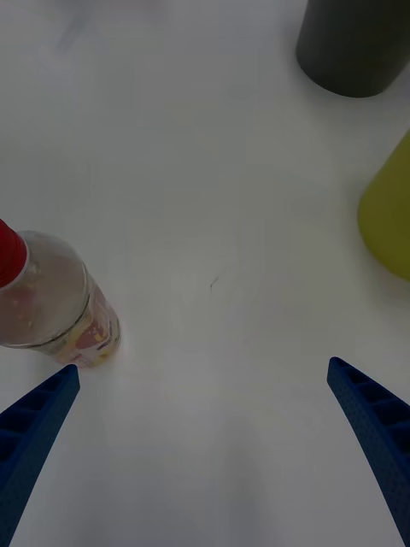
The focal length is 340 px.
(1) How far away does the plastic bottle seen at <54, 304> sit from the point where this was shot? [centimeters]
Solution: Around 17.1 cm.
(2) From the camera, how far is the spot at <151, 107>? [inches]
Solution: 16.9 in, roughly.
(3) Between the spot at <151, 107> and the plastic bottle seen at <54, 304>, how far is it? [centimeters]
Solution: I get 34.7 cm.
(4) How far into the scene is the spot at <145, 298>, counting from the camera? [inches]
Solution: Approximately 13.3 in.
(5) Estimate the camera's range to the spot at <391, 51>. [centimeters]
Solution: That's 41.1 cm.
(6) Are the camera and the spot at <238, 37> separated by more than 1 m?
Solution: No.
